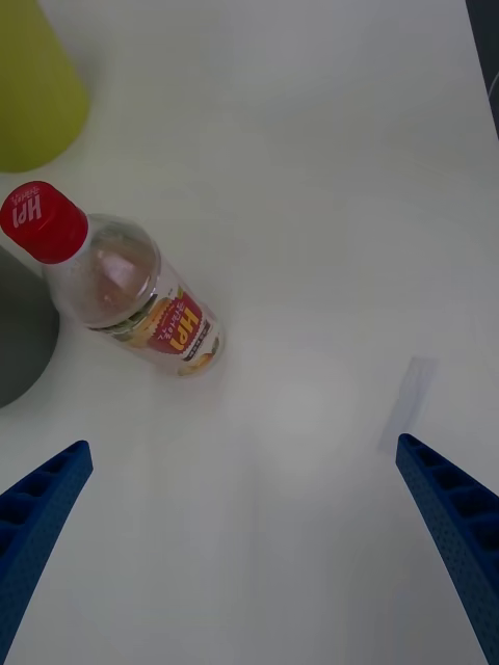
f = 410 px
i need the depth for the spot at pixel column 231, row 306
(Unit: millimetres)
373 mm.
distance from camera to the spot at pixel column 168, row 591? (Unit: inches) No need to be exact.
12 in.
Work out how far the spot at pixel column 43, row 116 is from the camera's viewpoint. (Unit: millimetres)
435 mm.
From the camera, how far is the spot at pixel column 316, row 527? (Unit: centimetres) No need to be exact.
31 cm.
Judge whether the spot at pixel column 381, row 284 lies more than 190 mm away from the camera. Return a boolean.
True
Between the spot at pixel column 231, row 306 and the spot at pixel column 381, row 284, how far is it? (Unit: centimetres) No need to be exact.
13 cm.
